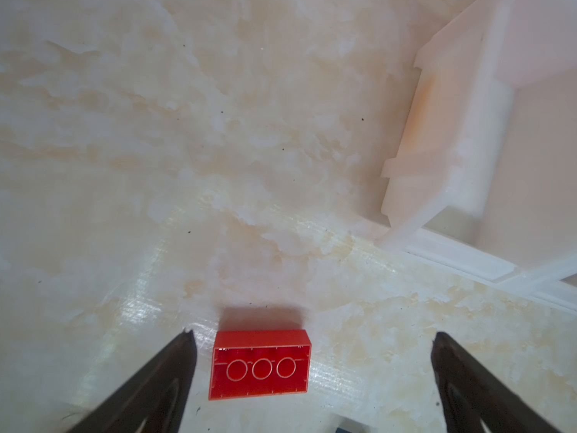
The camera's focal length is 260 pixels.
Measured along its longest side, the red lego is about 6 cm.
